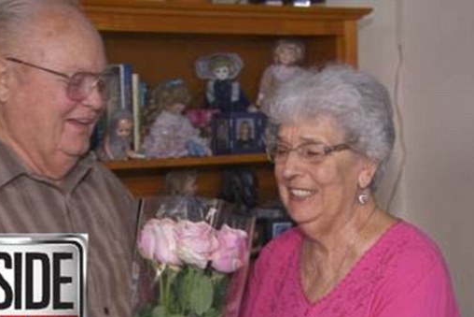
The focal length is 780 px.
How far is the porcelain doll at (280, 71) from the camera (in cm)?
245.5
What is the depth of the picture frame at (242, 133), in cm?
232.4
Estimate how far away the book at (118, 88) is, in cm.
211.9
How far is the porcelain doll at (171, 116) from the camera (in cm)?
222.3
